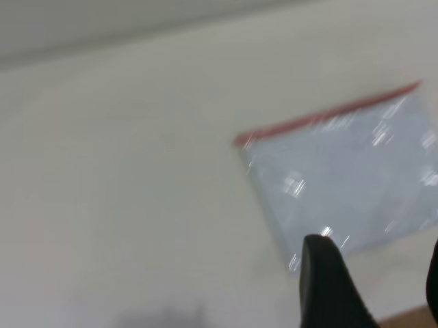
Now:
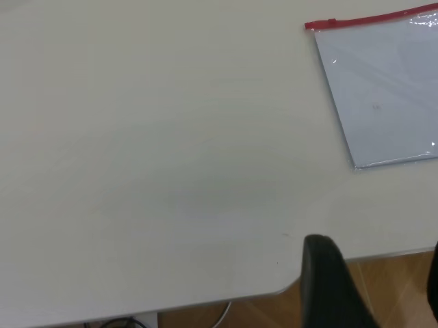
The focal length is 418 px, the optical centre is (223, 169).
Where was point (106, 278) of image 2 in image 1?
out of view
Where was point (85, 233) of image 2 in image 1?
out of view
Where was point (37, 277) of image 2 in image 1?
out of view
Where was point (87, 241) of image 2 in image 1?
out of view
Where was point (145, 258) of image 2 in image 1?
out of view
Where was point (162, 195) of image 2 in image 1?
out of view
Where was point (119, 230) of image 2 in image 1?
out of view
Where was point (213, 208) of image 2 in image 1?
out of view
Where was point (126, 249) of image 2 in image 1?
out of view
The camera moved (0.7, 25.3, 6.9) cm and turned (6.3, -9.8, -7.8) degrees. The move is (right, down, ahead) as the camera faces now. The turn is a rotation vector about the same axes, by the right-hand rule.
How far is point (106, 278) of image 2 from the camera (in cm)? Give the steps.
Match in image 1: out of view, so can't triangulate
Depth ≈ 45.6 cm
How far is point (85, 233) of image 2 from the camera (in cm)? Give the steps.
Match in image 1: out of view, so can't triangulate
Depth ≈ 47.7 cm
